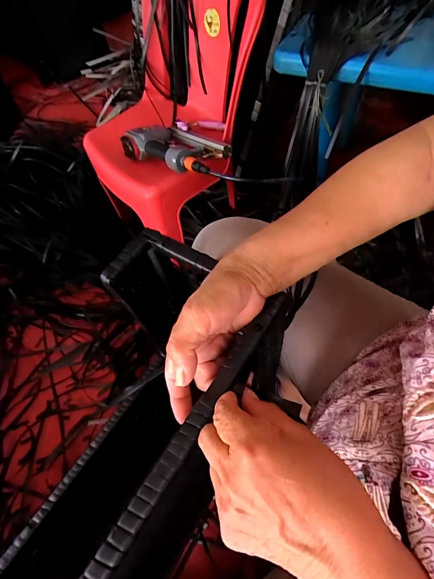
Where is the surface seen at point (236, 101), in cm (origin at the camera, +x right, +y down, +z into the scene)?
(4.7, -43.8, 73.5)

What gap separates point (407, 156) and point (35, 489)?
2.963ft

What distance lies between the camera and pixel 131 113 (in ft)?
2.93

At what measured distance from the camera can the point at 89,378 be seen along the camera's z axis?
0.83 meters

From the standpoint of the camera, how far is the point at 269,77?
30.61 inches

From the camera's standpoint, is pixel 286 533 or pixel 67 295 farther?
pixel 67 295

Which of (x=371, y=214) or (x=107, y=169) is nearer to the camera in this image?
(x=371, y=214)

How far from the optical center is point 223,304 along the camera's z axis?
0.823 ft

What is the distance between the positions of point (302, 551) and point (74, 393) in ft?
2.51

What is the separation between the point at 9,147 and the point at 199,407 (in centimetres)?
152.6

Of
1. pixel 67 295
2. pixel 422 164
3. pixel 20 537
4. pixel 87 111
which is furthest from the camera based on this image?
pixel 87 111

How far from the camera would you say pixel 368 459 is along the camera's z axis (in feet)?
0.87

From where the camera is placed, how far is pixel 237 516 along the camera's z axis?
18.6 cm

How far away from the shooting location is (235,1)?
671 millimetres

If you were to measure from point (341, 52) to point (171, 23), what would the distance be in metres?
0.45

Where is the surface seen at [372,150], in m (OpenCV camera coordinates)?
(0.150, -0.134, 0.299)

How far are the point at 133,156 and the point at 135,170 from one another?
0.03m

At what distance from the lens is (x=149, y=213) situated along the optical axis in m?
0.76

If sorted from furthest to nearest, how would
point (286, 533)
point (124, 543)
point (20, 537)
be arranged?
point (20, 537)
point (124, 543)
point (286, 533)

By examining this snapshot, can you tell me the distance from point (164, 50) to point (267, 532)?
40.13 inches

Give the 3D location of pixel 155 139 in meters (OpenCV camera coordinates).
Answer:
(-0.152, -0.374, 0.787)

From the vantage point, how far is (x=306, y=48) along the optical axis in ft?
2.04

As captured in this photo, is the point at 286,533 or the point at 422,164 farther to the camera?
the point at 422,164
